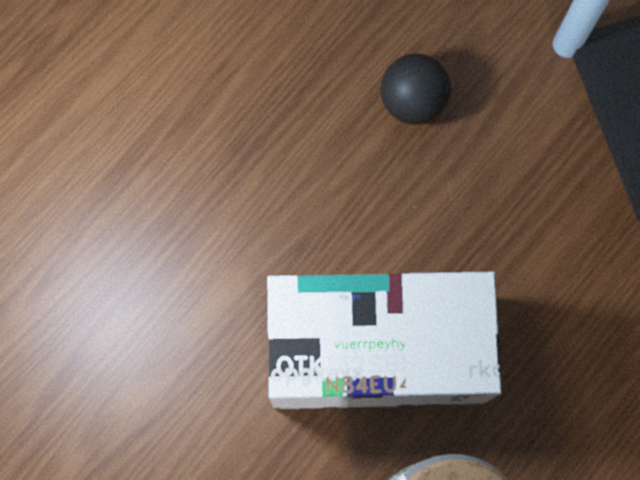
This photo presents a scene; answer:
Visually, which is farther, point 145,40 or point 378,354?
point 145,40

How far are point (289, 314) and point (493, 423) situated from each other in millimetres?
149

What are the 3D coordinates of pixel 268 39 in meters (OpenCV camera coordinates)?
(-0.032, -0.126, 0.741)

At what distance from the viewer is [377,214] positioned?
0.717 meters

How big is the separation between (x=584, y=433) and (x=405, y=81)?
0.232 metres

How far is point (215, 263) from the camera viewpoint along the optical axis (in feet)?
2.328

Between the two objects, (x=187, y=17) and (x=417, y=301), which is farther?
(x=187, y=17)

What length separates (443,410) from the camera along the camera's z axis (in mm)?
691

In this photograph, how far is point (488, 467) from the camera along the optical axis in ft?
1.791

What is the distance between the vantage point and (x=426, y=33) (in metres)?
0.743

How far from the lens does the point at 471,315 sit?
2.066ft

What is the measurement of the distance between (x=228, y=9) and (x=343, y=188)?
138 millimetres

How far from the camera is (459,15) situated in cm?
74.6

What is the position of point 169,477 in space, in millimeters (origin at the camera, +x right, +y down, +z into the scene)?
(-87, 138, 682)

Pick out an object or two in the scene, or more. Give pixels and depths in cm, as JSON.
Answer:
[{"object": "box", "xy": [383, 340], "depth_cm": 62.6}]

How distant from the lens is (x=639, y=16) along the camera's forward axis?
73.3 centimetres

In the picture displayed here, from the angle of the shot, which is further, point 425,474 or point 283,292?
point 283,292

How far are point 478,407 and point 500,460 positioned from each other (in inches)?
1.30
